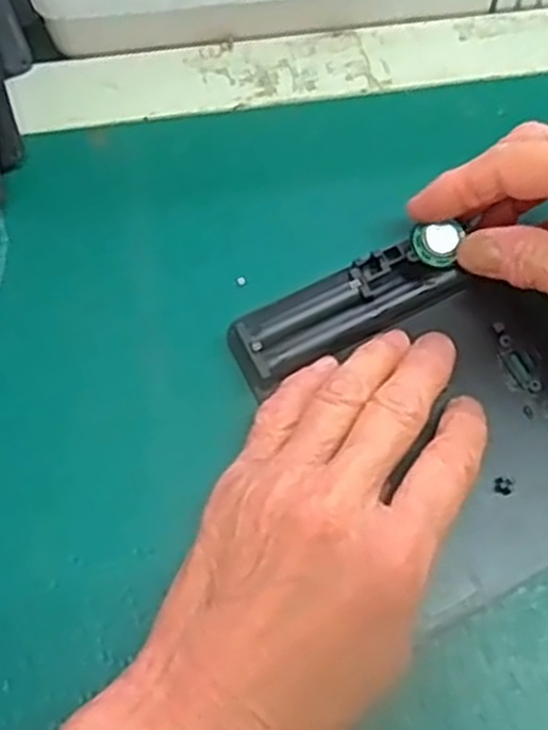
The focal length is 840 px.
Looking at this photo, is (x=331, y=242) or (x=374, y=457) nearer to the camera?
(x=374, y=457)

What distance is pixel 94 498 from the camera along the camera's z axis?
1.014ft

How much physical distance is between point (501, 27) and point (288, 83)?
0.108 metres

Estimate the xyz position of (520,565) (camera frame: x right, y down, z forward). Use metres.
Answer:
(0.085, 0.068, 0.292)

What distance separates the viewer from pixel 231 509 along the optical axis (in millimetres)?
272

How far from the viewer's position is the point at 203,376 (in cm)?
32.3

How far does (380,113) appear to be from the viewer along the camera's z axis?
365 mm

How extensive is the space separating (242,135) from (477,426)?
0.166m

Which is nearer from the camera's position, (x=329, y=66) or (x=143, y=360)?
(x=143, y=360)

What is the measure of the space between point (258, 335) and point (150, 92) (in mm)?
136

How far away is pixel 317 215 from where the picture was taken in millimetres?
344

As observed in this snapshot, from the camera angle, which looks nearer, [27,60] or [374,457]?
[374,457]

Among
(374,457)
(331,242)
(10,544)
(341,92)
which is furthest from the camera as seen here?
(341,92)

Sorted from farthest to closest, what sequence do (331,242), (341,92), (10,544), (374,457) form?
(341,92), (331,242), (10,544), (374,457)

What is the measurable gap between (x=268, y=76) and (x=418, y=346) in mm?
152

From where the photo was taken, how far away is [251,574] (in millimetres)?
254

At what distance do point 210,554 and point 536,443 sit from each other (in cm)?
12.5

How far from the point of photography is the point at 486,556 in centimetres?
29.4

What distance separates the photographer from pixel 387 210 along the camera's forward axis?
1.114ft

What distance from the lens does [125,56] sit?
1.248 ft

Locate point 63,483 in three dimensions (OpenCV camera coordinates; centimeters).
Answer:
(-7.4, 4.1, 31.2)

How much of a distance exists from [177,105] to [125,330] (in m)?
0.110

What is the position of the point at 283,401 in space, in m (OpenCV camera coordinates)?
(0.004, 0.012, 0.299)
